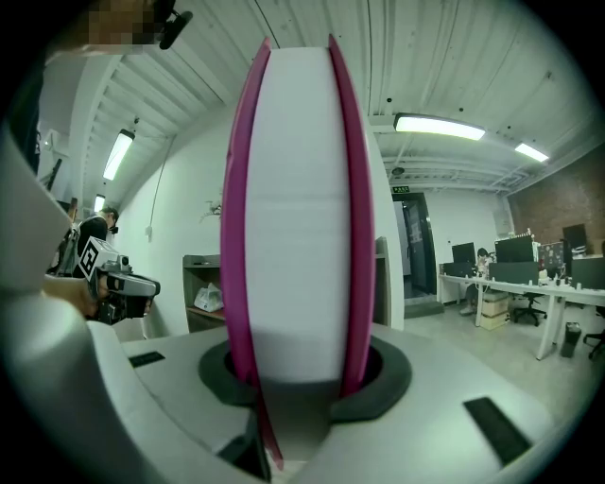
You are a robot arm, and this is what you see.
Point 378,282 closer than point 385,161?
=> Yes
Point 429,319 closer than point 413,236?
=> Yes
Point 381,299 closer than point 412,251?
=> Yes
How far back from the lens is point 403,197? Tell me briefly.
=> Close to 2.81 metres.
